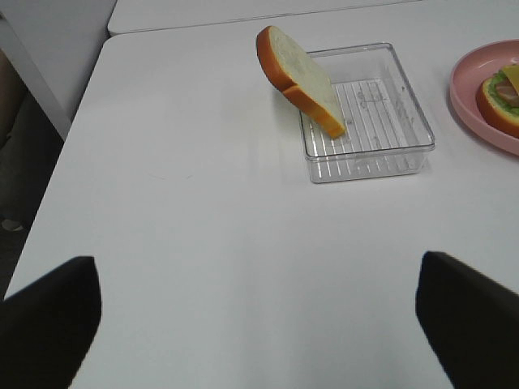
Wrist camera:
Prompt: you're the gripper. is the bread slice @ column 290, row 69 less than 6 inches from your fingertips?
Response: No

